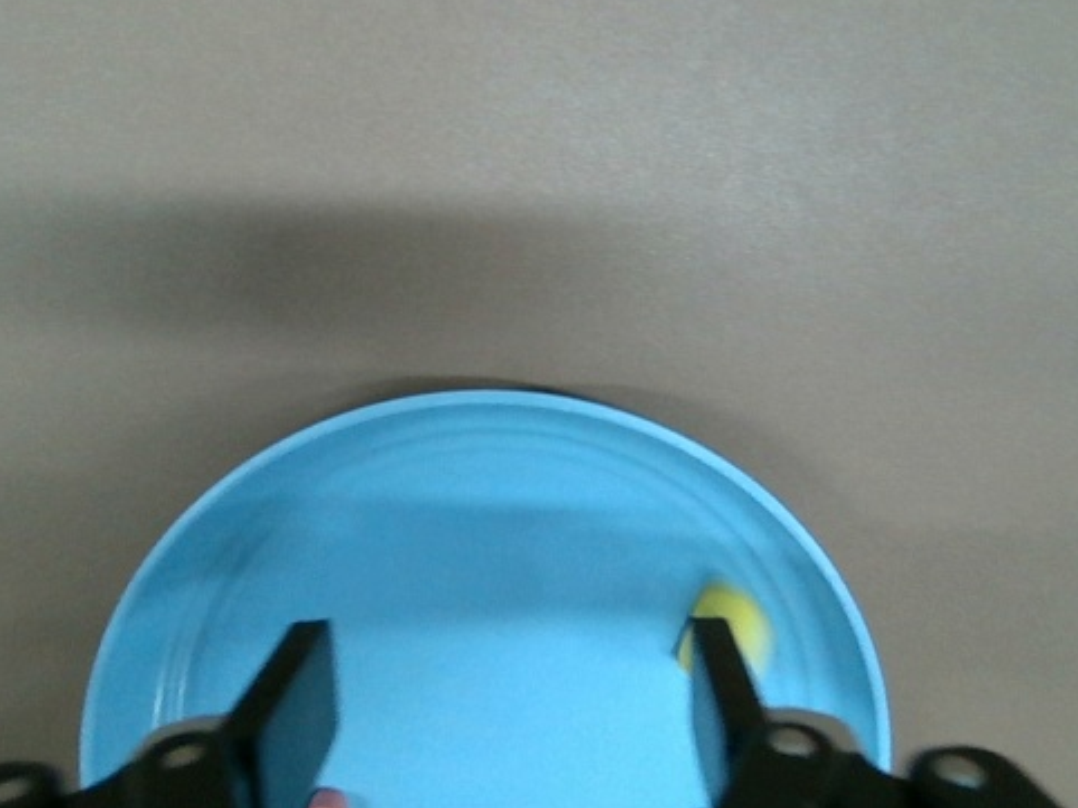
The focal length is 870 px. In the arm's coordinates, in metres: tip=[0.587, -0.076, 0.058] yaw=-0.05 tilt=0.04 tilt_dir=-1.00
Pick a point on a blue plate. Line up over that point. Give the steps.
Blue plate: pixel (506, 553)
Spot straight below the gripper: (519, 537)
Offset right in the image: about -0.004 m
Offset up in the image: about -0.004 m
Image right, in the arm's axes = (cos(yaw), sin(yaw)) = (cos(-0.05), sin(-0.05)) = (0.999, -0.050)
Image up, in the arm's axes = (-sin(yaw), cos(yaw)) = (0.050, 0.999)
Move = offset right * image right + offset up * image up = -0.004 * (0.999, -0.050) + (-0.004) * (0.050, 0.999) = (-0.004, -0.004) m
Target = tip + move = (0.587, -0.076) + (-0.004, -0.004) = (0.583, -0.080) m
Distance to move = sqrt((-0.004)^2 + (-0.004)^2) = 0.006 m
Lined up before the move (within 0.02 m)? 0.006 < 0.02, so yes
